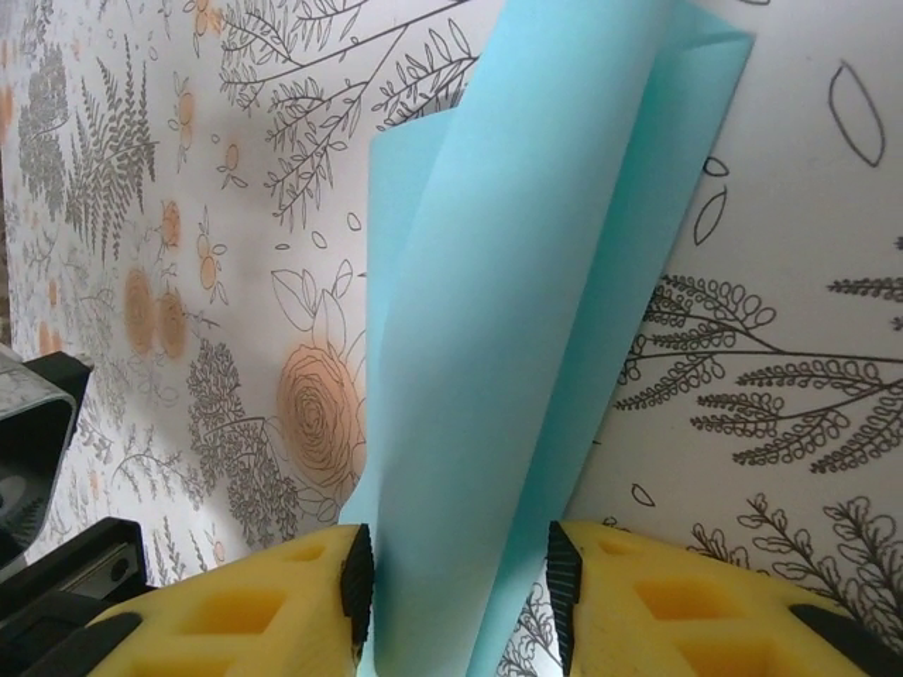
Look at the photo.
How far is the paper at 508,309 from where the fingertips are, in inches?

It's 1.6 inches.

